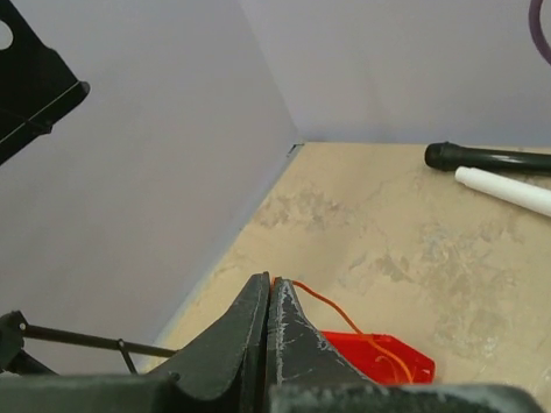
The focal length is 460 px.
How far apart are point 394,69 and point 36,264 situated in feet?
2.116

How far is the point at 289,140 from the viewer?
1.021 meters

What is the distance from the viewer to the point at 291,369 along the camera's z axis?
7.6cm

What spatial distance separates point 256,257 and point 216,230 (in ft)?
0.383

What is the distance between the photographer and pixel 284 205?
2.867 ft

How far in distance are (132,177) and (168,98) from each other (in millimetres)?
148

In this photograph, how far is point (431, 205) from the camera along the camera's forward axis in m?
0.721

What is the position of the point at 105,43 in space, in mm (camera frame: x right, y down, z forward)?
(-249, -239, 675)

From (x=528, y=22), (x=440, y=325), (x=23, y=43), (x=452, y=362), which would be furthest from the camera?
(x=528, y=22)

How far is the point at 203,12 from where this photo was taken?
2.640 feet

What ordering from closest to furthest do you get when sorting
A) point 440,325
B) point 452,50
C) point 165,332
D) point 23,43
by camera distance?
point 23,43 < point 440,325 < point 452,50 < point 165,332

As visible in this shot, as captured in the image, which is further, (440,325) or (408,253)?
(408,253)

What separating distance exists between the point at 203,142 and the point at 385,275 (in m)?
0.402

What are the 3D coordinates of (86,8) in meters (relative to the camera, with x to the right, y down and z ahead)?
(-0.265, -0.279, 0.650)

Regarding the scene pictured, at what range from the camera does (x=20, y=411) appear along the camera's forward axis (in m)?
0.032

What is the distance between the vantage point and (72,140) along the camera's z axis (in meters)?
0.652

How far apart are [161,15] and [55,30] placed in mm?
181

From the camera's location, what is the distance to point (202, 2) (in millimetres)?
801

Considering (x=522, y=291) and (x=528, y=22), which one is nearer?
(x=522, y=291)

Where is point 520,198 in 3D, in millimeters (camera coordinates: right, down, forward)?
(350, -12, 631)

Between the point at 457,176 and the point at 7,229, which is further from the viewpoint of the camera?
the point at 457,176

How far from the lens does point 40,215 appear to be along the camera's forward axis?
0.626 metres

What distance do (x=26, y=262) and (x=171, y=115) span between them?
320mm
